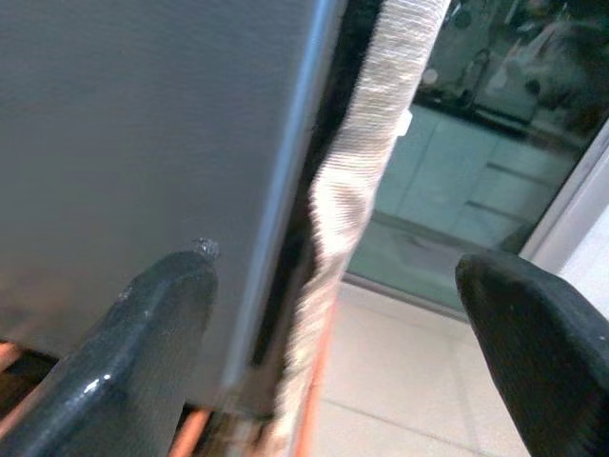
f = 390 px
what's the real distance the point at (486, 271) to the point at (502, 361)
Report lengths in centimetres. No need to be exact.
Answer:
about 2 cm
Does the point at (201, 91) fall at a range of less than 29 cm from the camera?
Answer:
yes
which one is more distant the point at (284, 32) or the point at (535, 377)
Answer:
the point at (284, 32)
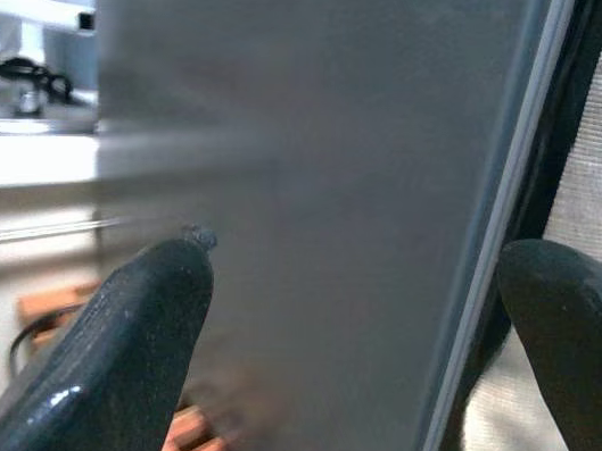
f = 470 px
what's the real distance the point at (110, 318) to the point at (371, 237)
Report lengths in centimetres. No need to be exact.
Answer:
about 13 cm
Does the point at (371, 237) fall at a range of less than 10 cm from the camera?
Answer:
no
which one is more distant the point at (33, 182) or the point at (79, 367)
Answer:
the point at (33, 182)
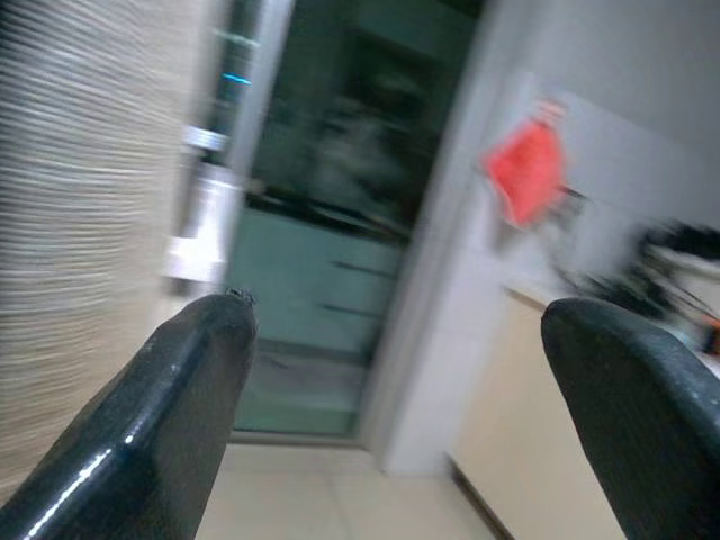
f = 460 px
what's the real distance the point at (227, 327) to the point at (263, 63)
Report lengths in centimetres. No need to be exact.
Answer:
about 110 cm
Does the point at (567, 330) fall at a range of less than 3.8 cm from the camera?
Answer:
no
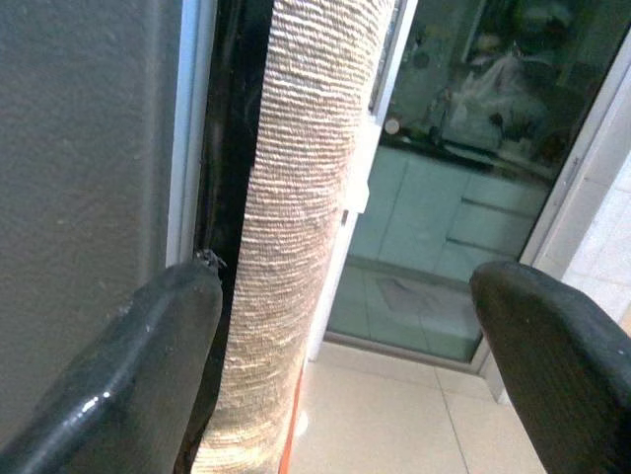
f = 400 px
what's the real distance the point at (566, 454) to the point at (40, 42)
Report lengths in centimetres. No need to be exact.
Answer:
about 13 cm
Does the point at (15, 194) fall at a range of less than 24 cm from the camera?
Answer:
yes
